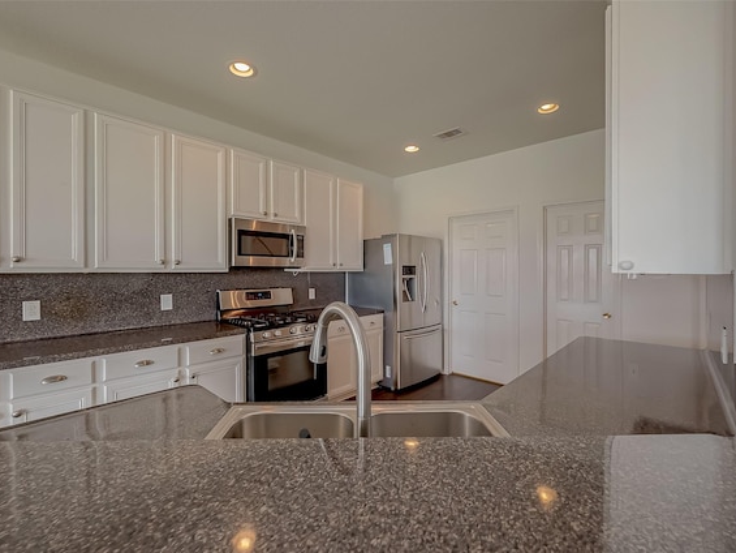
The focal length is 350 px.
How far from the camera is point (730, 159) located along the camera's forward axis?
121 cm

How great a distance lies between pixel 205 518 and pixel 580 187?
380cm

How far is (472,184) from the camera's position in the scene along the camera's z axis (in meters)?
4.04

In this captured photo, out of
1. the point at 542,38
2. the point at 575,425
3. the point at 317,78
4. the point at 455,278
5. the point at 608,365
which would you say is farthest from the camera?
the point at 455,278

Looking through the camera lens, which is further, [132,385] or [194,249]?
[194,249]

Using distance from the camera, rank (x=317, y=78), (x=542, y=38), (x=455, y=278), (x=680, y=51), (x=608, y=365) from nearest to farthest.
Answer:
1. (x=680, y=51)
2. (x=608, y=365)
3. (x=542, y=38)
4. (x=317, y=78)
5. (x=455, y=278)

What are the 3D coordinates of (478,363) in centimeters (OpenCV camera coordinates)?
(128, 100, 403)

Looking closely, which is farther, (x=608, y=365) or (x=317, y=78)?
(x=317, y=78)

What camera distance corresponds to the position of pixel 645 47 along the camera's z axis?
131 centimetres

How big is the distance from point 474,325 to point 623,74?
120 inches

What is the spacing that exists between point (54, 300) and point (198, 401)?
177cm

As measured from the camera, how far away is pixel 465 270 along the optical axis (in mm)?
4145

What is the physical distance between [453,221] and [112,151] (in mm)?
3393

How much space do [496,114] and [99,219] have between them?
9.79 ft

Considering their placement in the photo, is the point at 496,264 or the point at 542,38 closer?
the point at 542,38

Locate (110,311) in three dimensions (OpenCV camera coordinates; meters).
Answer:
(-1.79, 0.24, 2.34)

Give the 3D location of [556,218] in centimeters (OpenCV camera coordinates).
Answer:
(187, -58, 348)

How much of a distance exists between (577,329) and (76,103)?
4263mm

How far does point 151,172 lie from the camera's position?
2.30 meters

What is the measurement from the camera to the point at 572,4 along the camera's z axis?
1.70m

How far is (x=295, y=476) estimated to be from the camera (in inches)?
19.6

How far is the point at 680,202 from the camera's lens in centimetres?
128

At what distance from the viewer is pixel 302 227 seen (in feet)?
10.7
